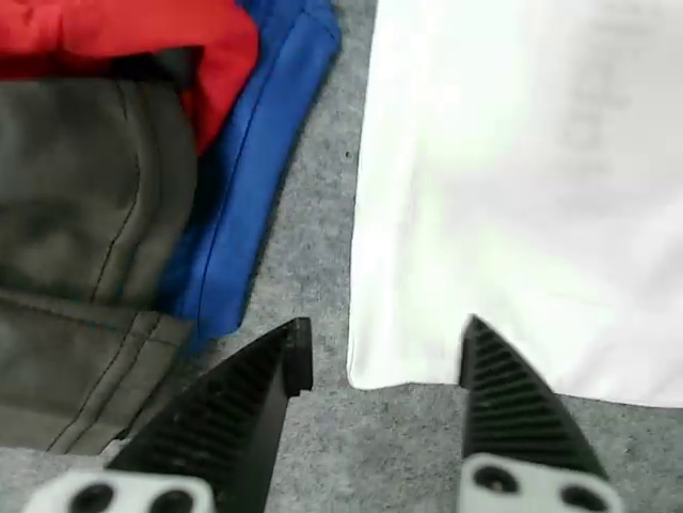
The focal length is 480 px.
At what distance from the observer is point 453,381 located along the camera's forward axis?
0.196m

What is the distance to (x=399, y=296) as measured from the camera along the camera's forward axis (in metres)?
0.188

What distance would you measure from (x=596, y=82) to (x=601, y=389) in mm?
118

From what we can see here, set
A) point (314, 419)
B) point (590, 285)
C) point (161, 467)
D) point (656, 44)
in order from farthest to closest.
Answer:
point (314, 419) > point (590, 285) > point (656, 44) > point (161, 467)

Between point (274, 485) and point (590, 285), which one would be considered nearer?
point (590, 285)

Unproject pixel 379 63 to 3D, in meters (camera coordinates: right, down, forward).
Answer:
(0.017, -0.064, 0.165)

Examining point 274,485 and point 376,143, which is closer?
point 376,143

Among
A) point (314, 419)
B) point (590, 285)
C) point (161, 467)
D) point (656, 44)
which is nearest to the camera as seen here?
point (161, 467)

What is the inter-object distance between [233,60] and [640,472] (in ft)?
0.753

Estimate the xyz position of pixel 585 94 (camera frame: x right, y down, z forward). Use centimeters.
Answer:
(8.7, -5.3, 16.5)

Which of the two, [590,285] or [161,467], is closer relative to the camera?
[161,467]

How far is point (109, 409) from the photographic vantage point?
0.536ft

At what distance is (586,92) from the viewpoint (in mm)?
165

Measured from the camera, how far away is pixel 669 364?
0.191m

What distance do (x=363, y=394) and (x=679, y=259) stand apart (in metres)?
0.130

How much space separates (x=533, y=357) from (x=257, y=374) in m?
0.130

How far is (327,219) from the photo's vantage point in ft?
0.595

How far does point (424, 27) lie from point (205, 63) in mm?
73

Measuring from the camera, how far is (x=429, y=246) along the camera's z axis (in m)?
0.182

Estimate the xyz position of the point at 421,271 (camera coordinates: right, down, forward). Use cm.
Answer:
(3.5, 0.8, 18.5)

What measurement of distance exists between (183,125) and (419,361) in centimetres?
12.5

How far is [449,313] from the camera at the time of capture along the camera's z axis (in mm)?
189

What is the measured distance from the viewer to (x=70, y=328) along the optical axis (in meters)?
0.147
